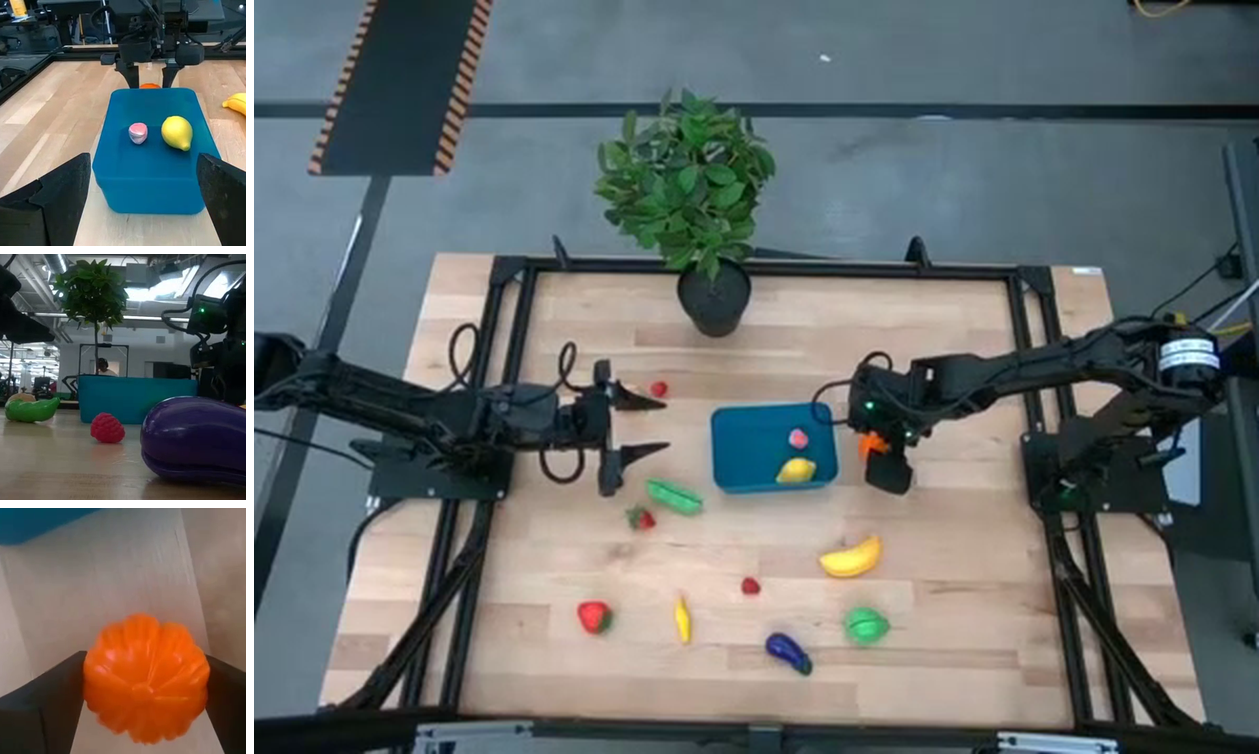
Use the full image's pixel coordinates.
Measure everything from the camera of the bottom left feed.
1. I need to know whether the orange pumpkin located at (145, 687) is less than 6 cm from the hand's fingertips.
Yes.
